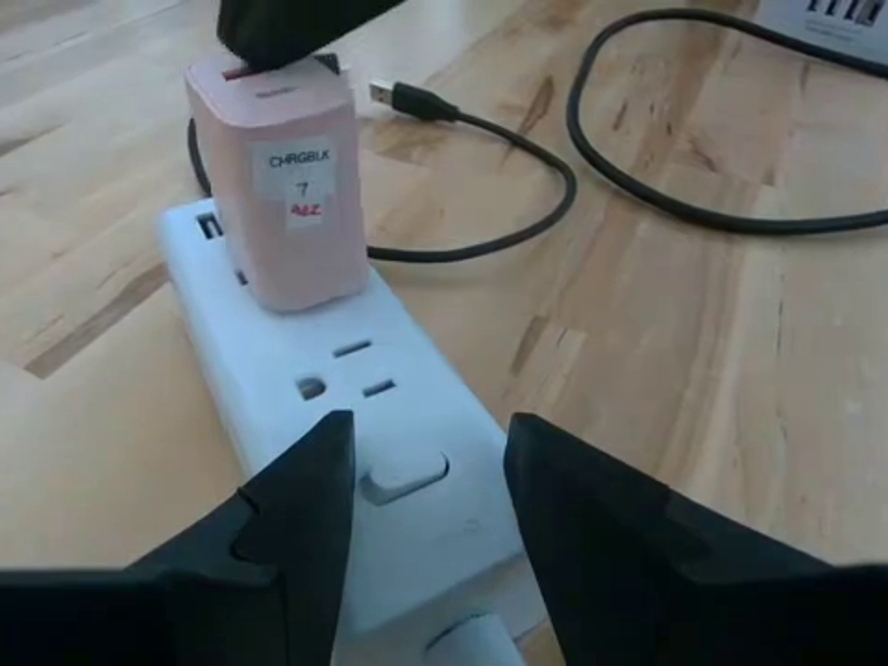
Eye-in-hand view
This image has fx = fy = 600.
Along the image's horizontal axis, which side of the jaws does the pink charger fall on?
left
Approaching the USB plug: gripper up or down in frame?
up
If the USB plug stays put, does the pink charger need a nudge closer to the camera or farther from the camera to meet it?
farther
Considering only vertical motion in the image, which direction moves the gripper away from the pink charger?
down
